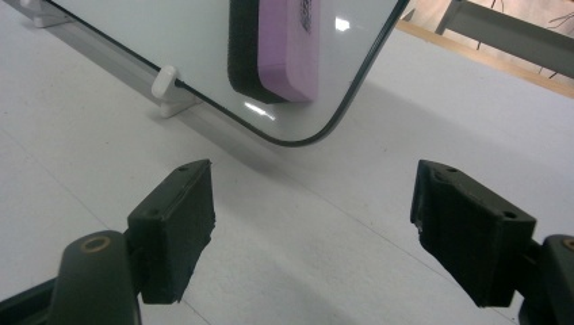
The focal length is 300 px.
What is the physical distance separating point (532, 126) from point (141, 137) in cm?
33.8

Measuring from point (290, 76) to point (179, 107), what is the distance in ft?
0.390

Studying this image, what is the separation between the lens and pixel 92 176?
171mm

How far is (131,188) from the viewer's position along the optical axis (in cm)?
17.0

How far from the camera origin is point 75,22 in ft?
0.904

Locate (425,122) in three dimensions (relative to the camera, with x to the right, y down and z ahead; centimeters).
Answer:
(12.0, -3.4, 25.4)

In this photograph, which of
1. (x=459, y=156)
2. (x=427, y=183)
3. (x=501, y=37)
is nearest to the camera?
(x=427, y=183)

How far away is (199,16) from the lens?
0.626ft

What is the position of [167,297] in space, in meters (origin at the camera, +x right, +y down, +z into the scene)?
(-0.029, 0.033, 0.070)

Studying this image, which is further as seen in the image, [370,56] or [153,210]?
[370,56]

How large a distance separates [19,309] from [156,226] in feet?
0.088

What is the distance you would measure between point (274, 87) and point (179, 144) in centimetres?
9.7

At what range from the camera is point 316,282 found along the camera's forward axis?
15.0 cm

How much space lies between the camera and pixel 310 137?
0.547 feet

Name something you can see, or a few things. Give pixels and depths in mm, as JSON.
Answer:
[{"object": "eraser", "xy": [276, 46], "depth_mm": 119}]

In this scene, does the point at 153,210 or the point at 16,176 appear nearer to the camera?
the point at 153,210

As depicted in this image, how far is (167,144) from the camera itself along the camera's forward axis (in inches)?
7.70

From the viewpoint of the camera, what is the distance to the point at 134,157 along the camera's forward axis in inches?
7.27
